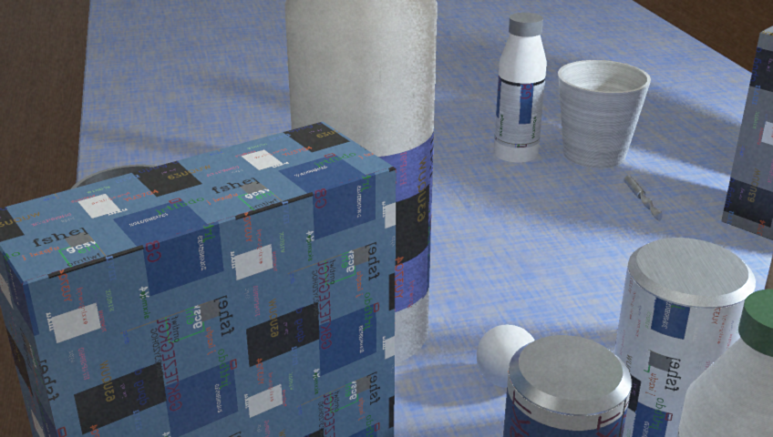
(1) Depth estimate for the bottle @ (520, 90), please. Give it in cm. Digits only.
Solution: 84.8
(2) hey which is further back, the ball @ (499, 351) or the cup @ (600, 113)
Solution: cup
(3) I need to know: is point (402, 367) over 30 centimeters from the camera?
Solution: yes
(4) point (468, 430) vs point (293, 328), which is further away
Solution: point (468, 430)
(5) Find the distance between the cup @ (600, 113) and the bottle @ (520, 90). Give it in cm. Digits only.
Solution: 7.4
